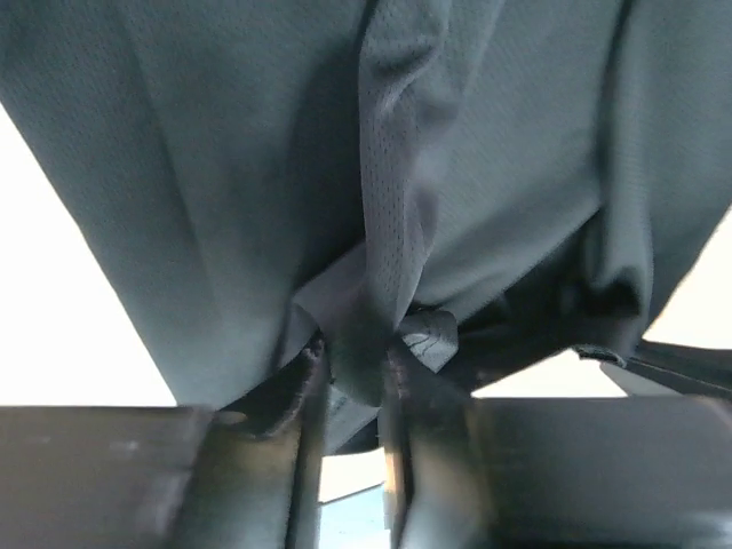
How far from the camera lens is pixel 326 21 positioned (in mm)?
93

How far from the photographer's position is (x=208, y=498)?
47mm

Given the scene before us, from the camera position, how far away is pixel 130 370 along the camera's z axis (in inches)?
5.91

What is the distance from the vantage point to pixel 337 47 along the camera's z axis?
9.8 cm

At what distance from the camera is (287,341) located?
158mm

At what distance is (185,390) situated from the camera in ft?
0.548

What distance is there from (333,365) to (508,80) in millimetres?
92

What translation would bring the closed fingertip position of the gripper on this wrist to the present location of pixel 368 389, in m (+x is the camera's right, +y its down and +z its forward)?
(0.004, 0.016, -0.012)

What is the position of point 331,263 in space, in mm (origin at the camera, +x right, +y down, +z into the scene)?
(-11, -4, 143)

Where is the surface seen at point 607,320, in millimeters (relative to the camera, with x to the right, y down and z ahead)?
(98, 18, 181)

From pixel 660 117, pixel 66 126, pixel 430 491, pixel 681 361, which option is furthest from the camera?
pixel 681 361

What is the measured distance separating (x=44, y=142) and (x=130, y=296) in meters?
0.049

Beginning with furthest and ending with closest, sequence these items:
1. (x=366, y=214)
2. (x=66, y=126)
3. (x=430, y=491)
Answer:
(x=366, y=214) → (x=66, y=126) → (x=430, y=491)

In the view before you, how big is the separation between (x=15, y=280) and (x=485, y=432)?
12.5 cm

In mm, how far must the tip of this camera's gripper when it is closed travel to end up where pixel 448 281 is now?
38

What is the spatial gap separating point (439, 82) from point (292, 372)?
7.8 cm

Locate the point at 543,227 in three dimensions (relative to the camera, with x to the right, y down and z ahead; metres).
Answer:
(0.061, -0.017, 0.156)

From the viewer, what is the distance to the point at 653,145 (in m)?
0.141

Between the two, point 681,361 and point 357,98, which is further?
point 681,361

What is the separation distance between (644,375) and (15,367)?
228 millimetres

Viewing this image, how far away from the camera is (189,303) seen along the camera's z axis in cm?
13.7

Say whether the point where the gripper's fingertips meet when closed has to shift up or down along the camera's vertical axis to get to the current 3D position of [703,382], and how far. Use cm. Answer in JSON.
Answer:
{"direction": "down", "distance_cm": 2.4}

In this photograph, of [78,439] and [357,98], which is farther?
[357,98]

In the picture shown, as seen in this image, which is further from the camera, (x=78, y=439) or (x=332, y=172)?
(x=332, y=172)

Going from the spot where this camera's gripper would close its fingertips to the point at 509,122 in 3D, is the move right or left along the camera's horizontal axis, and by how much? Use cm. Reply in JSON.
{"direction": "right", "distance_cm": 4.4}

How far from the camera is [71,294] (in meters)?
0.122

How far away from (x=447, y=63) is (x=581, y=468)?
0.322 ft
